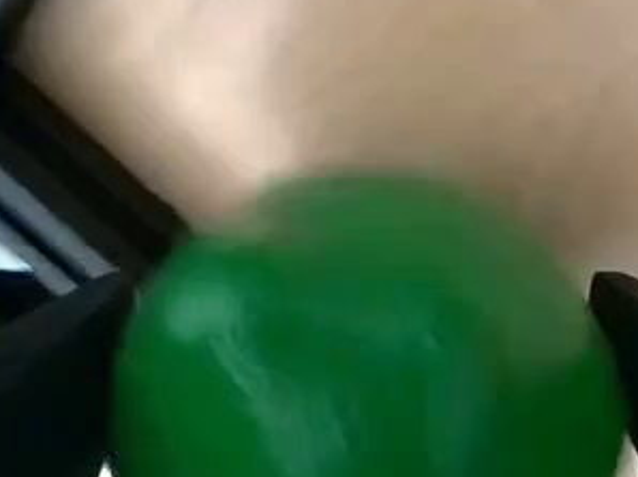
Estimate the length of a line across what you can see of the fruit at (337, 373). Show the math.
Physical size ≈ 5.9 cm
Edge pixels: (114, 373), (615, 373)
Size in pixels = 615 - 114 = 501 px
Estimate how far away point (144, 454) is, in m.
0.08
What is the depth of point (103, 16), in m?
0.11
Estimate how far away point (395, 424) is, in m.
0.07
